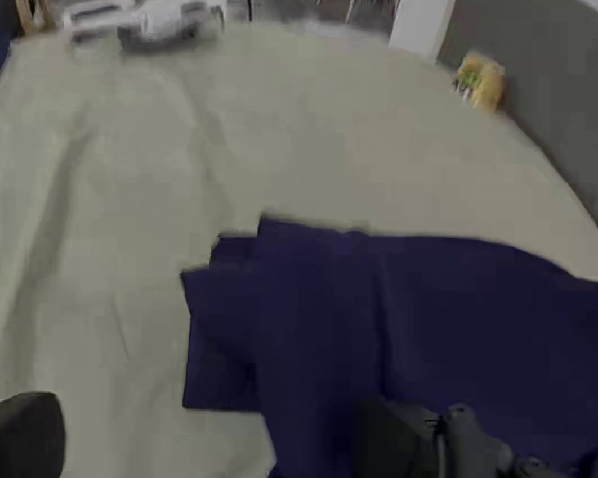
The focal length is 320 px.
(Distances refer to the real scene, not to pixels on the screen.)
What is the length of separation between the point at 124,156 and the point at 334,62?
390mm

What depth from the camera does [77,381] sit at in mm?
126

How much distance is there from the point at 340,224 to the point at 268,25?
22.65 inches

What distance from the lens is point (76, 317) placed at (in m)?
0.147

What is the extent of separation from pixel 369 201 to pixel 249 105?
17.0 cm

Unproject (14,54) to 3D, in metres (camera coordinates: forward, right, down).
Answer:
(0.400, -0.541, -0.406)

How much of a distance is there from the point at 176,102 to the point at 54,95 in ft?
0.560

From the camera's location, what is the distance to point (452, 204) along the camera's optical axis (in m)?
0.298

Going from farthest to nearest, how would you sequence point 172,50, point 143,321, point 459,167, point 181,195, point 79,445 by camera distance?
point 172,50
point 459,167
point 181,195
point 143,321
point 79,445

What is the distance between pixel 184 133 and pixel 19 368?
240mm

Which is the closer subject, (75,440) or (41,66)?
(75,440)

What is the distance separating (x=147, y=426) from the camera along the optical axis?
0.125 metres

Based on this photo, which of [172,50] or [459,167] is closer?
[459,167]

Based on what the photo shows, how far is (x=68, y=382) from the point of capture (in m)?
0.124

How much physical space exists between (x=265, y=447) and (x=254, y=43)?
1.844ft

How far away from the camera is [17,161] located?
0.694 feet

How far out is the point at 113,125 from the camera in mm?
266

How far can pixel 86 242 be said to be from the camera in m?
0.179

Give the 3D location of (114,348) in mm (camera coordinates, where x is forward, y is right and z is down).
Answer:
(144, -96, 60)

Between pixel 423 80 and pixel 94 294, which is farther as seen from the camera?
pixel 423 80

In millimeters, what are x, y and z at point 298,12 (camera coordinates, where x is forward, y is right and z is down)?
(2776, 150, -2288)

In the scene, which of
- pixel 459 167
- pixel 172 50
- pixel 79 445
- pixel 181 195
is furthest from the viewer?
pixel 172 50

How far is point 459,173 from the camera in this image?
341 mm
